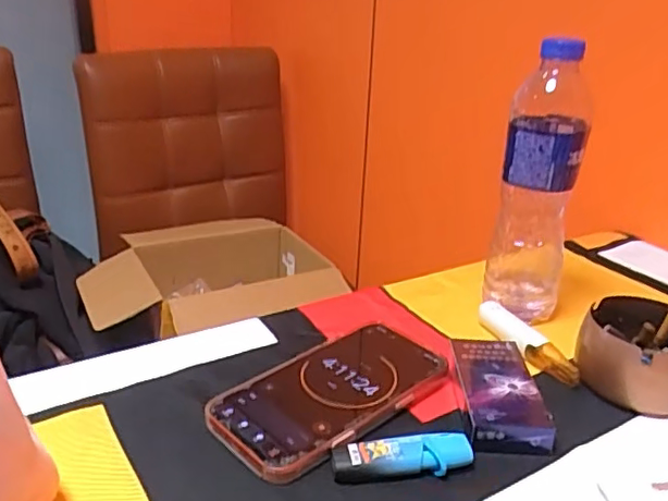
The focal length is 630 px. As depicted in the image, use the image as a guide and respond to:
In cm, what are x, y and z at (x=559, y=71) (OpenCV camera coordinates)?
(17.0, -13.5, 47.7)

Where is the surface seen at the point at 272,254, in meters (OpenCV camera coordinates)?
(-0.116, 0.007, 1.195)

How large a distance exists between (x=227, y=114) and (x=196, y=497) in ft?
3.413

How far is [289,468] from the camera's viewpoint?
0.362m

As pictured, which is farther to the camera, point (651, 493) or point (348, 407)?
point (348, 407)

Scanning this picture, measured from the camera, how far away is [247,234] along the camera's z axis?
1.178m

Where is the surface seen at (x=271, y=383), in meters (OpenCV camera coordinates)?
(-0.042, 0.090, 0.428)

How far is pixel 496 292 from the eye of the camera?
1.851 feet

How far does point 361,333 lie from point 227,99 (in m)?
0.908

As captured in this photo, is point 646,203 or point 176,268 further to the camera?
point 176,268

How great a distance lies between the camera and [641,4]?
0.488 meters

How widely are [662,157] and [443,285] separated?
10.03 inches

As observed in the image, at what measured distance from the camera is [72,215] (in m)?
1.298

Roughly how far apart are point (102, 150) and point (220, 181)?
23.7cm

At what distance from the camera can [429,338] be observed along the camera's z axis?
1.716 ft

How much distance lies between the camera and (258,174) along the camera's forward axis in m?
1.353

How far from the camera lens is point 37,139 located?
4.207ft

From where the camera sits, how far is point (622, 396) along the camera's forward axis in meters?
0.439

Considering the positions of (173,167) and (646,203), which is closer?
(646,203)

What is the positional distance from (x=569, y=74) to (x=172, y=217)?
94.1 centimetres

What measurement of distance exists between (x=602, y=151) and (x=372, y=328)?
0.302m

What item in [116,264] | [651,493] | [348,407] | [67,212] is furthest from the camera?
[67,212]

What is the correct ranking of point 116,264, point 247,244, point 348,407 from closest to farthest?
point 348,407 → point 116,264 → point 247,244
